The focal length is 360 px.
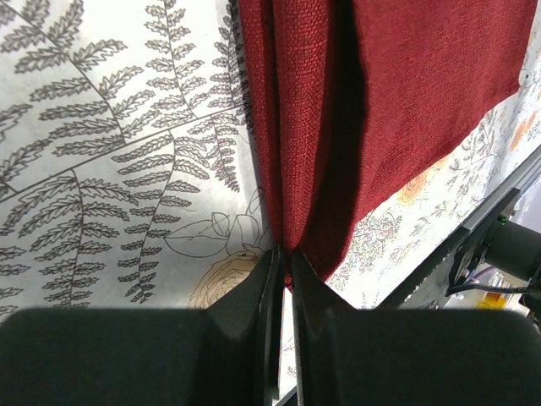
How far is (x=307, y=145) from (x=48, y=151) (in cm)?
7.4

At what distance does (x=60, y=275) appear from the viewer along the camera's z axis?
0.301 feet

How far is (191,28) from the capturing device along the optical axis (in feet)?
0.293

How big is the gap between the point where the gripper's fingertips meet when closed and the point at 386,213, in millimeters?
97

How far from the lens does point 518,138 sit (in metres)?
0.404

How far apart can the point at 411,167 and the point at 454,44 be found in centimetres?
6.6

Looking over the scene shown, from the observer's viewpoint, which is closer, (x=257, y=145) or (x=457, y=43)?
(x=257, y=145)

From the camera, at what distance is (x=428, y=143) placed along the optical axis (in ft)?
0.669

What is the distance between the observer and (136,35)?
0.268ft

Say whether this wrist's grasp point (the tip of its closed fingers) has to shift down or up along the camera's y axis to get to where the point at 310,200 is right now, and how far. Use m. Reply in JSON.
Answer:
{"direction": "up", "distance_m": 0.021}

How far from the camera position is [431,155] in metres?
0.216

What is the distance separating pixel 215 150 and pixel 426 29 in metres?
0.111

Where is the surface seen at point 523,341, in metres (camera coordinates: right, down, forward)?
(0.023, 0.012, 0.031)

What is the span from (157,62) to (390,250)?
207mm

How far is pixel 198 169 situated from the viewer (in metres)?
0.108

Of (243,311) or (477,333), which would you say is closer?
(477,333)

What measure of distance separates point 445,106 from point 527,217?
2.211ft

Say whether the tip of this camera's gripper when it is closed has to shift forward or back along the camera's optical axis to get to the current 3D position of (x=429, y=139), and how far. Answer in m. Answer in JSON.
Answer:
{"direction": "forward", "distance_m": 0.055}

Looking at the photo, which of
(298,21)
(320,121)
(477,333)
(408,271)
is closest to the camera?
(477,333)

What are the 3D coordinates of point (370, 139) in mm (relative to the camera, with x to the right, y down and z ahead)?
(43, -27, 153)

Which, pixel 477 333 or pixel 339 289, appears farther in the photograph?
pixel 339 289

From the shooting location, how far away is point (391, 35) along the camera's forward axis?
13.6 cm

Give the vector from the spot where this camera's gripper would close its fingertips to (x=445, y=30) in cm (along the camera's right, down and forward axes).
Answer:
(7.5, -10.0, 1.5)

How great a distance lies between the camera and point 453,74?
18.9 cm

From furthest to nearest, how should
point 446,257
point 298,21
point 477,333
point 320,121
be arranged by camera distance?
point 446,257
point 320,121
point 298,21
point 477,333

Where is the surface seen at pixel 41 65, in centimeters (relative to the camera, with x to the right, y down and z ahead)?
(-4.4, -2.7, 7.2)

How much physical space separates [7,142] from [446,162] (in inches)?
10.17
